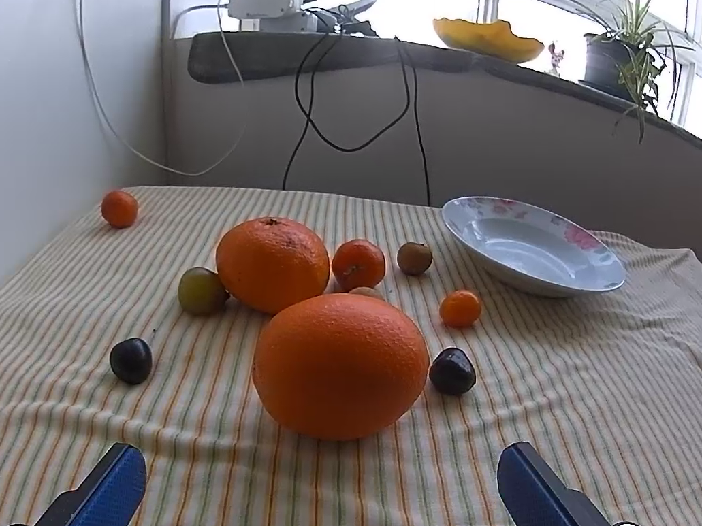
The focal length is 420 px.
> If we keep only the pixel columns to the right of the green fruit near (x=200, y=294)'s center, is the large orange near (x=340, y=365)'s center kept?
Yes
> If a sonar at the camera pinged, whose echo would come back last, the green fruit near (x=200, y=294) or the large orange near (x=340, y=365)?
The green fruit
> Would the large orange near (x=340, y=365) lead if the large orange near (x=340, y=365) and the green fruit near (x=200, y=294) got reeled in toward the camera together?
Yes
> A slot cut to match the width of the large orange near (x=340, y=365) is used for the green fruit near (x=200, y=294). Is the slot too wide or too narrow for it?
Too wide
